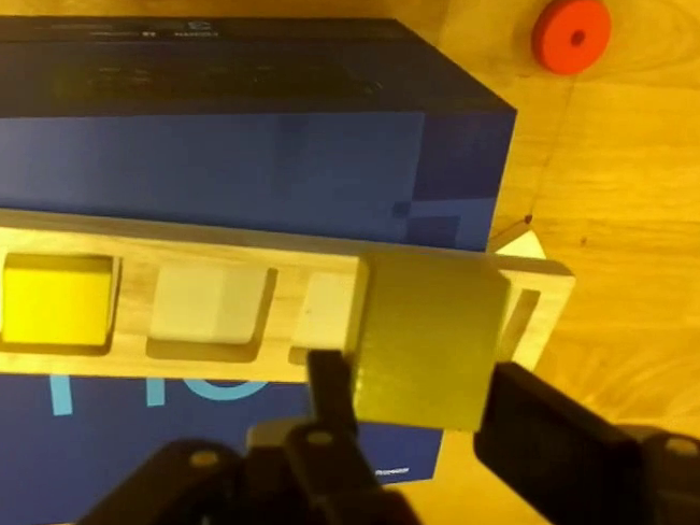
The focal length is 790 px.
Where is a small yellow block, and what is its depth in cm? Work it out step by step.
Location: (56, 286)
Edge pixels: (1, 297), (111, 301)
Size in pixels = √((111 − 1)² + (301 − 297)²) = 110 px
Actual size ≈ 3.3 cm
Depth = focal length × actual size / size in pixels = 790 × 3.3 / 110 = 23.7 cm
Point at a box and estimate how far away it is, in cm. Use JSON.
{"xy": [271, 125], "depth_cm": 24.5}
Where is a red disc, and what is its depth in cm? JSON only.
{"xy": [572, 28], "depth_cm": 36.9}
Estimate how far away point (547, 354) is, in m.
0.496
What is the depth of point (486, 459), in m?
0.168
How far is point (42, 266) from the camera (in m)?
0.239
